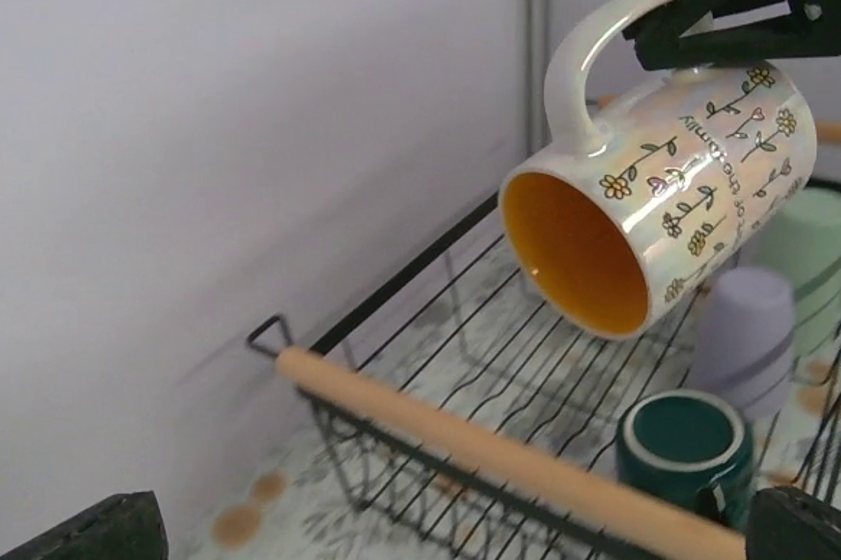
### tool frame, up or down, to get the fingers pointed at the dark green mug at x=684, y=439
down

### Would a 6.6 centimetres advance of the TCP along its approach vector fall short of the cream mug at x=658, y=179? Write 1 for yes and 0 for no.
1

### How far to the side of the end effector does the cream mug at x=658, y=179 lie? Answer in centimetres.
7.9 centimetres to the right

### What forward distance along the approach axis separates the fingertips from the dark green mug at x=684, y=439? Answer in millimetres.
roughly 241 millimetres

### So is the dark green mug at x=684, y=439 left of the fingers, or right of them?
right

